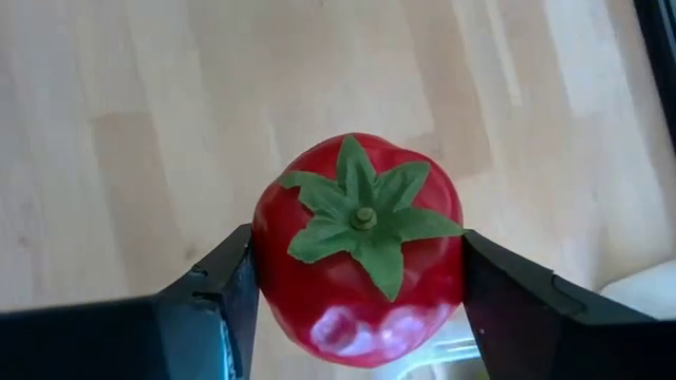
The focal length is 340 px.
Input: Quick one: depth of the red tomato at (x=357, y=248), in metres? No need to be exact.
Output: It's about 0.08 m away.
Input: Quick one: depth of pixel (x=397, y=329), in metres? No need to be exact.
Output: It's about 0.08 m away.
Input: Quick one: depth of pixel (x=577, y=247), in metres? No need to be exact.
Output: It's about 0.32 m away.
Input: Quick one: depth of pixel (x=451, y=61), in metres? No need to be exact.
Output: It's about 0.31 m away.
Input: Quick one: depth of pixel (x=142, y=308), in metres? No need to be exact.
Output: It's about 0.04 m away.
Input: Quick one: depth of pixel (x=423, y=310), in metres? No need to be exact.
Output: It's about 0.08 m away.
